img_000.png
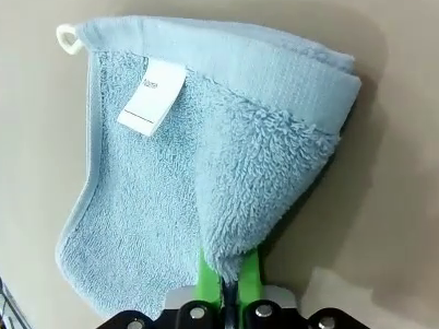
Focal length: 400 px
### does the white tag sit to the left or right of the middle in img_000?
left

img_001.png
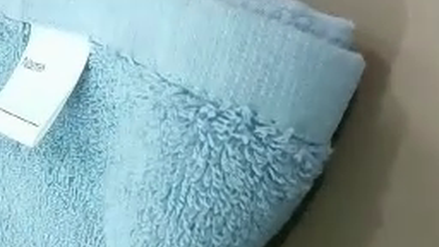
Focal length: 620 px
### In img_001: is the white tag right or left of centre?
left

